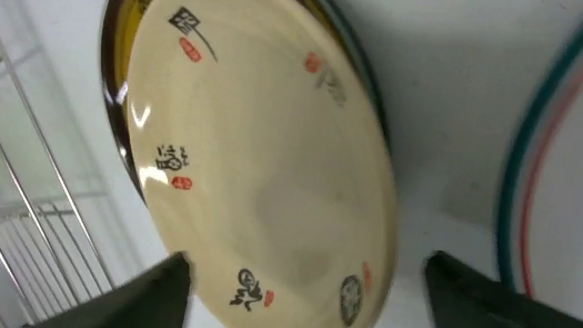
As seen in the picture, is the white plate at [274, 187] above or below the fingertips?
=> Above
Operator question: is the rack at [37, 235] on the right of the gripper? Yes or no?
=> No
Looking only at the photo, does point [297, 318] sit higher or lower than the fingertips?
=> Lower
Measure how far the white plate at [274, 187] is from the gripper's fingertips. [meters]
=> 0.041
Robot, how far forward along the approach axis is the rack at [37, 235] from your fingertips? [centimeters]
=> 17.8
